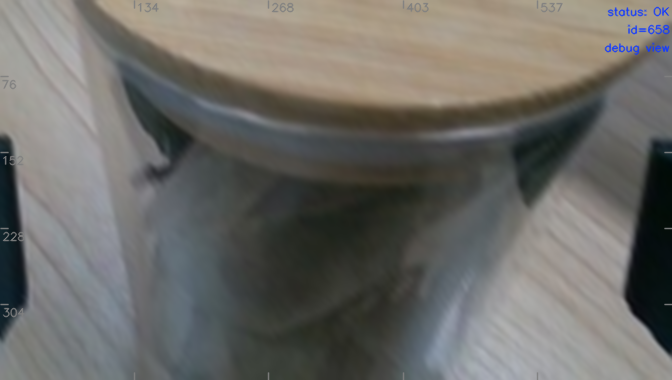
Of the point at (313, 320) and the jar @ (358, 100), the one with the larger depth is the point at (313, 320).
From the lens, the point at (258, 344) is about ninety-nine millimetres away.
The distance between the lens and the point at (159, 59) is sixty millimetres.
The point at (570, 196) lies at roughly one hundred sixty-four millimetres from the camera.
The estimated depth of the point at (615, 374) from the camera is one hundred forty millimetres.
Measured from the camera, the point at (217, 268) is eighty-nine millimetres away.
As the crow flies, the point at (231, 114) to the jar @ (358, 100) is twelve millimetres.
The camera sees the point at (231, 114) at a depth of sixty-three millimetres.
